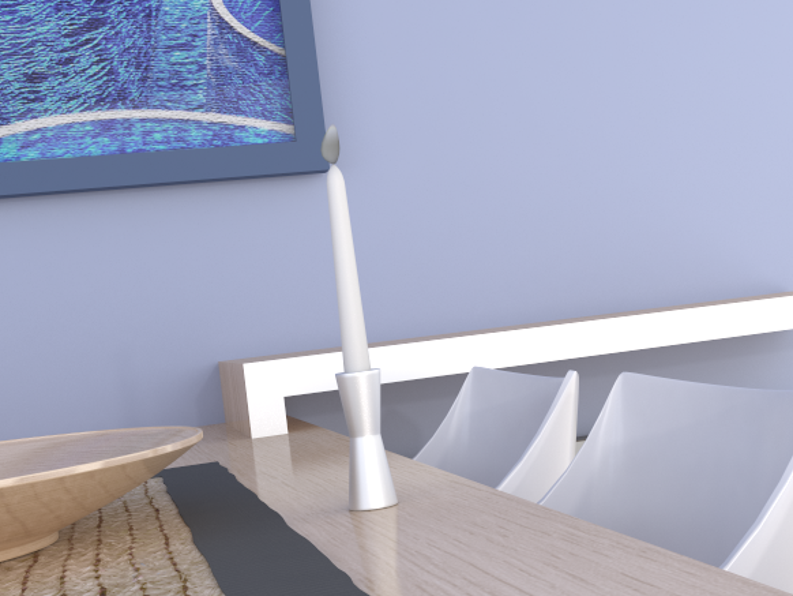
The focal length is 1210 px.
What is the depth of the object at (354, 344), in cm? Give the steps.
Opposite edges: (335, 127), (374, 508)
Actual span ≈ 34.7 cm
Span in pixels = sqrt((374 - 335)^2 + (508 - 127)^2) = 383 px
Distance = focal length * actual span / span in pixels = 1210 * 34.7 / 383 = 109.6 cm
